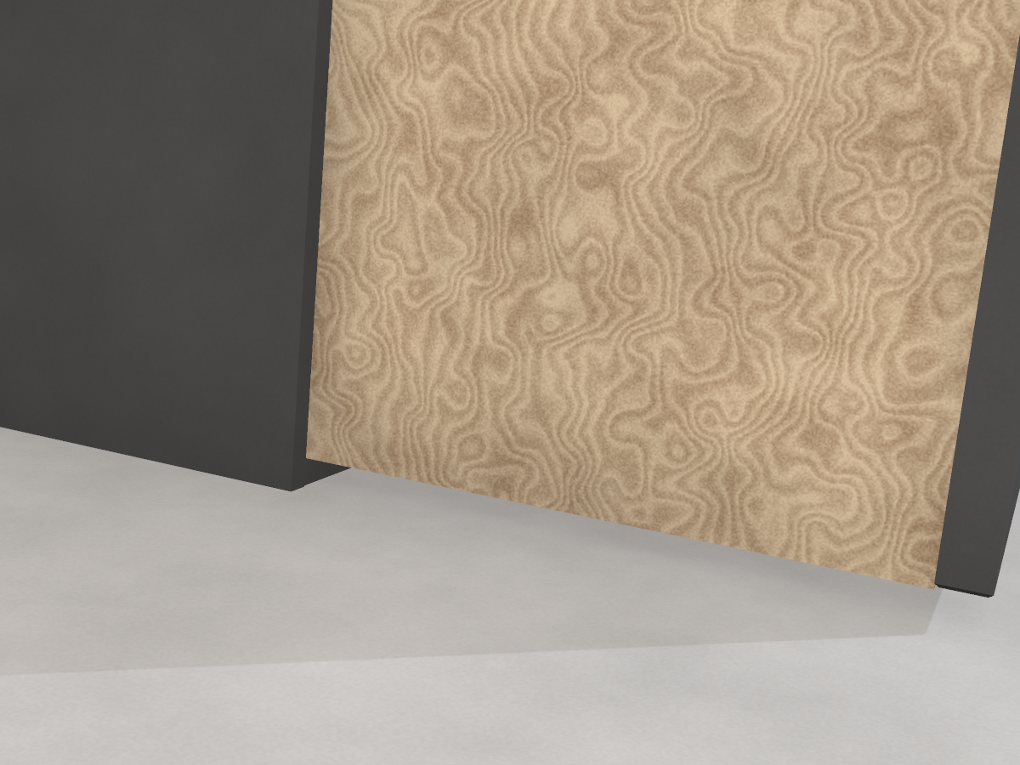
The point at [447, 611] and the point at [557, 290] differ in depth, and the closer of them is the point at [447, 611].
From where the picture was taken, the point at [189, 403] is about 33.6 centimetres away.
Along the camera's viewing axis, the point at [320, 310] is 32.9 centimetres out.
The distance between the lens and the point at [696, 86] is 28.1 centimetres.
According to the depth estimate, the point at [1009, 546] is 33.4 centimetres from the camera.
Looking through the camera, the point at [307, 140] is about 31.1 centimetres away.
